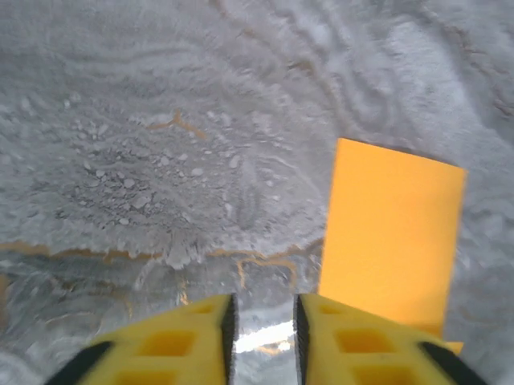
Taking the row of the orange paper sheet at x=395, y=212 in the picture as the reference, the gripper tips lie below it.
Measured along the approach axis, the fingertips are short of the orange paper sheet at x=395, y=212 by 8.0 centimetres.
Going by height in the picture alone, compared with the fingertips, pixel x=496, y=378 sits lower.
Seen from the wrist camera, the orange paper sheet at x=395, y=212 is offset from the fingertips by 7.0 centimetres to the right.
